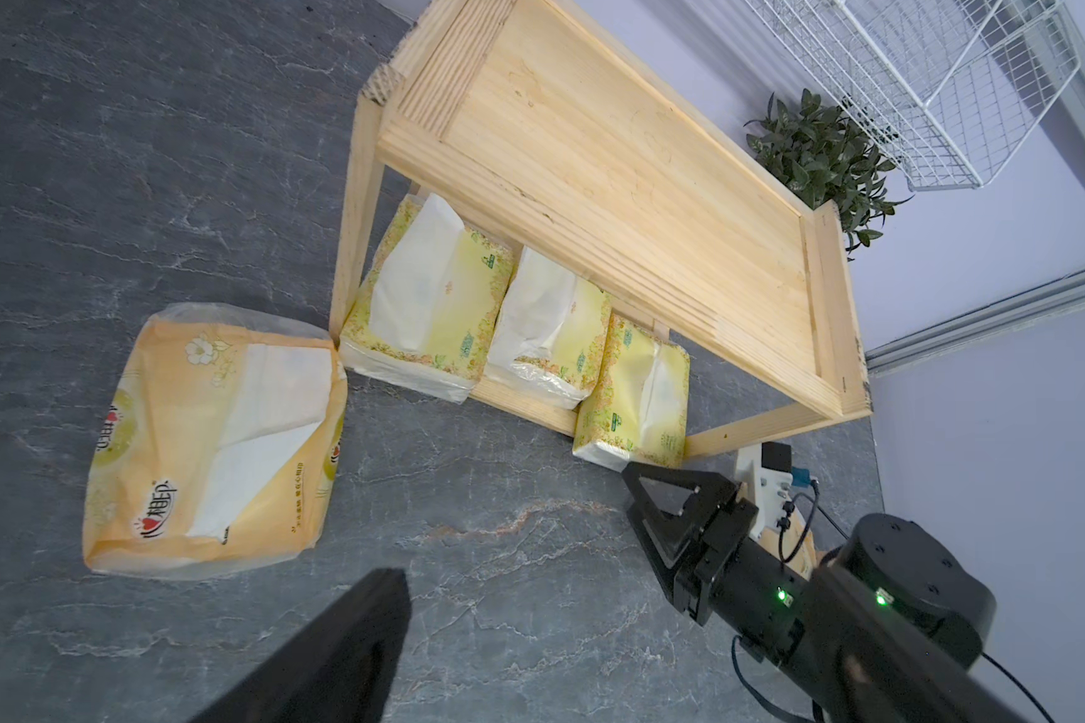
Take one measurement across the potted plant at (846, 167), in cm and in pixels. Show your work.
True size ~ 18.6 cm
Endpoints: (775, 95), (893, 214)
Apparent size = sqrt((893 - 775)**2 + (214 - 95)**2) = 168 px
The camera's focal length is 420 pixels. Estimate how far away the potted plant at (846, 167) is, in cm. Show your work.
Depth = focal length * true size / apparent size = 420 * 18.6 / 168 = 46.5 cm
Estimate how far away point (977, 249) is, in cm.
64.2
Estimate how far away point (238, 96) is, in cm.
34.7
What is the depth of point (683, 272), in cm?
24.0
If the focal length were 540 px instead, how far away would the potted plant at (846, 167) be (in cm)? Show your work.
Depth = focal length * true size / apparent size = 540 * 18.6 / 168 = 59.8 cm
